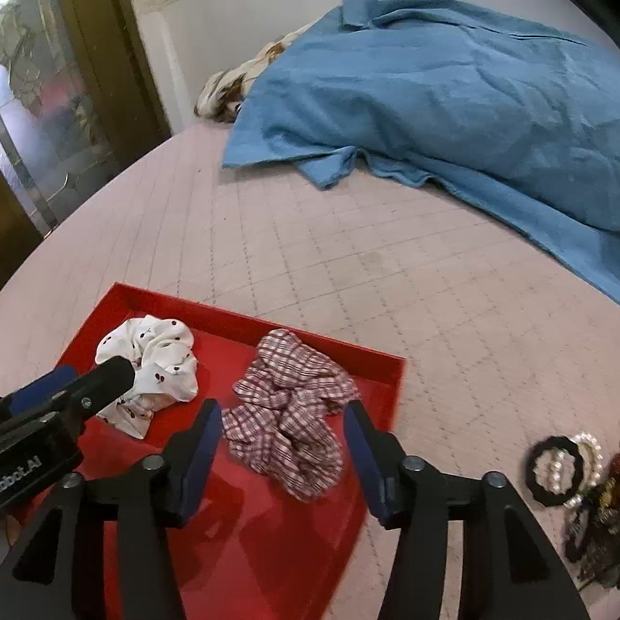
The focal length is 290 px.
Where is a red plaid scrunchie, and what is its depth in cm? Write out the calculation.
Position in the image: (286, 415)
Edges: (239, 379), (341, 446)
Size in pixels = sqrt((341 - 239)**2 + (446 - 379)**2) = 122 px
True size ~ 6.5 cm
Distance = focal length * true size / size in pixels = 290 * 6.5 / 122 = 15.5 cm
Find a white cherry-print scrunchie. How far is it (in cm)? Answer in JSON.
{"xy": [153, 362], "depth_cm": 17.0}
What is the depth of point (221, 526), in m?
0.142
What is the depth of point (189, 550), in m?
0.134
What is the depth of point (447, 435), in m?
0.159
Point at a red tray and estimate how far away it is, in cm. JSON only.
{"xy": [238, 548], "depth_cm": 13.4}
